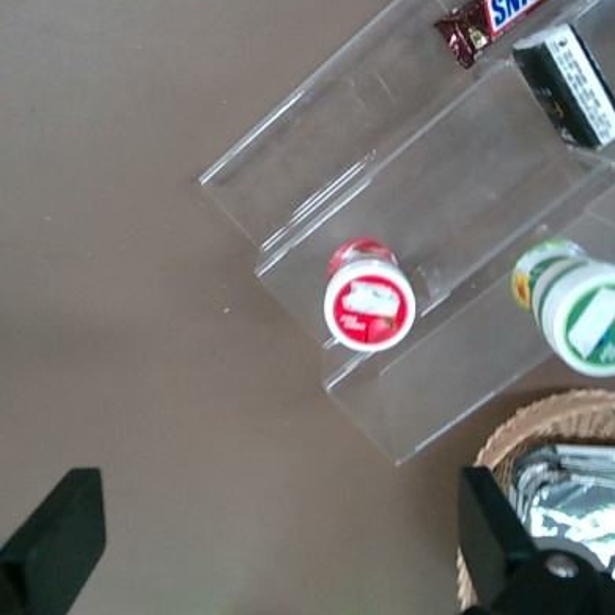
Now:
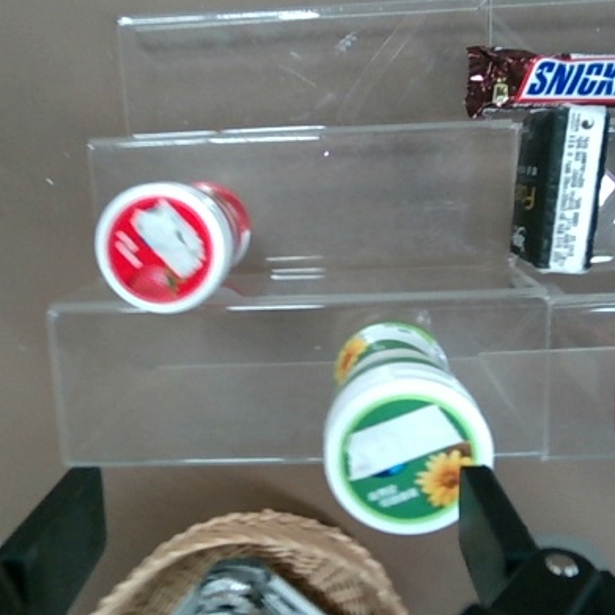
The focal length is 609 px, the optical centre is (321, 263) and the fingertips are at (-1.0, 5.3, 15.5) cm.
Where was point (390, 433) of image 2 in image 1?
[588, 320]
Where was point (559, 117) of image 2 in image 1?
[541, 52]
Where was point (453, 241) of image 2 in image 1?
[522, 161]
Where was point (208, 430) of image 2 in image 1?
[465, 387]
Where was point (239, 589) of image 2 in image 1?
[542, 468]
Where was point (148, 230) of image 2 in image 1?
[356, 304]
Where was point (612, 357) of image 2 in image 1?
out of view
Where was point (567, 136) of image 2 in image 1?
[555, 59]
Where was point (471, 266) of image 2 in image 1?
[546, 169]
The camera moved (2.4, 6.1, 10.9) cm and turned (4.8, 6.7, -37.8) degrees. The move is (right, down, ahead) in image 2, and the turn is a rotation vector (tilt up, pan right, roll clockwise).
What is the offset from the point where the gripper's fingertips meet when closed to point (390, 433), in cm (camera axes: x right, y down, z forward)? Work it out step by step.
Same point in image 1: (588, 320)
Lens distortion: small
Without the rotation = (588, 320) rotated by (-4.8, -6.7, 37.8) degrees = (412, 493)
Shift in y = 493 − 433 = 60 px
Pixels from centre = 493 − 263 = 230 px
Depth = (focal length × move down − pixels from centre × move ahead) ÷ shift = (609 × 6.1 − 230 × 10.9) ÷ 60 = (3714.9 − 2507) ÷ 60 = 1207.9 ÷ 60 = 20.1 cm
Right of the camera = (x − centre x) × depth ÷ focal length = (390 − 321) × 20.1 ÷ 609 = 2.3 cm
Down from the camera = (y − centre y) × depth ÷ focal length = (433 − 263) × 20.1 ÷ 609 = 5.6 cm
Offset = (right, down, depth) − fingertips = (2.3, 5.6, 20.1) − (-1.0, 5.3, 15.5) = (3.3, 0.3, 4.6) cm
Between the fingers? no
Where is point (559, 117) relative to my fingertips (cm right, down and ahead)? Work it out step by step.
Same point in image 1: (541, 52)
Lens distortion: small
Without the rotation = (541, 52) rotated by (-4.8, -6.7, 37.8) degrees = (527, 257)
Shift in y = 257 − 117 = 140 px
Pixels from centre = 257 − 263 = -6 px
Depth = (focal length × move down − pixels from centre × move ahead) ÷ shift = (609 × 6.1 − (-6) × 10.9) ÷ 140 = (3714.9 − (-65.4)) ÷ 140 = 3780.3 ÷ 140 = 27.0 cm
Right of the camera = (x − centre x) × depth ÷ focal length = (559 − 321) × 27.0 ÷ 609 = 10.6 cm
Down from the camera = (y − centre y) × depth ÷ focal length = (117 − 263) × 27.0 ÷ 609 = -6.5 cm
Offset = (right, down, depth) − fingertips = (10.6, -6.5, 27.0) − (-1.0, 5.3, 15.5) = (11.6, -11.8, 11.5) cm
Between the fingers? no
